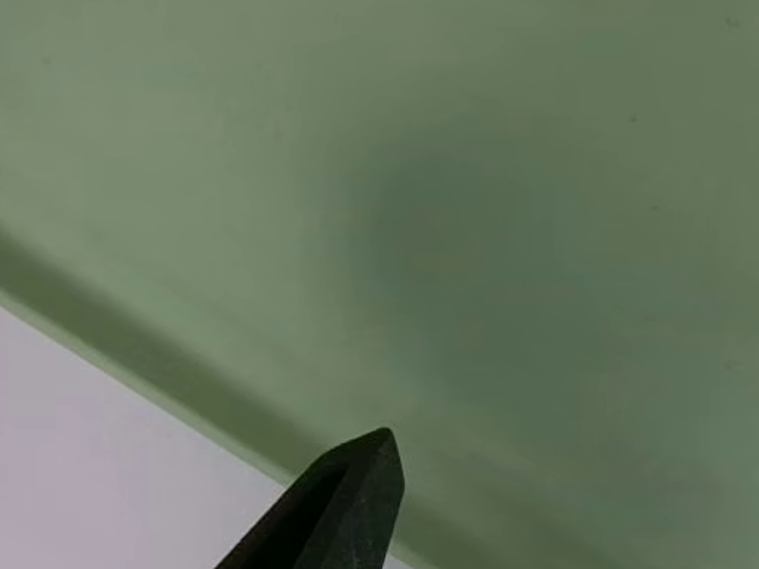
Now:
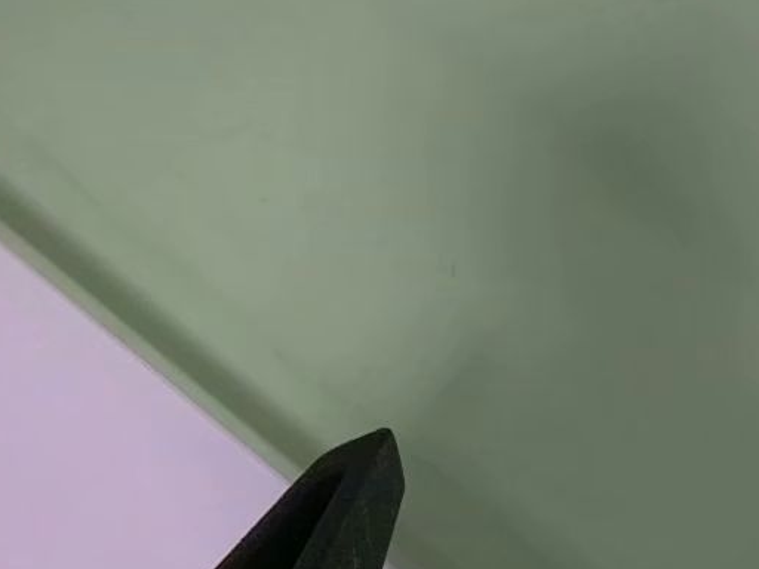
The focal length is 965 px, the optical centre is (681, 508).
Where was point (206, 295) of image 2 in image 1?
[15, 184]
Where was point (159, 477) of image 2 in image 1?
[28, 386]
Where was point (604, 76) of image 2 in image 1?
out of view
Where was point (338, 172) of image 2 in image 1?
[121, 16]
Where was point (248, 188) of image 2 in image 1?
[23, 46]
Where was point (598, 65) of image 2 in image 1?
out of view
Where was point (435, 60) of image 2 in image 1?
out of view
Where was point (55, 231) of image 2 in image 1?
out of view
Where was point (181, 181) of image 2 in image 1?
out of view
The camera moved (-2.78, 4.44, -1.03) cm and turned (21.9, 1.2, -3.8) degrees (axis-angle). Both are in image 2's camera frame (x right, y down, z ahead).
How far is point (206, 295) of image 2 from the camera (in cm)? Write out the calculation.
Match in image 1: (15, 184)
Lens distortion: too large to triangulate
Depth ≈ 19.2 cm
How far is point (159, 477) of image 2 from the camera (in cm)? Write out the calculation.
Match in image 1: (28, 386)
Lens distortion: too large to triangulate
Depth ≈ 19.0 cm
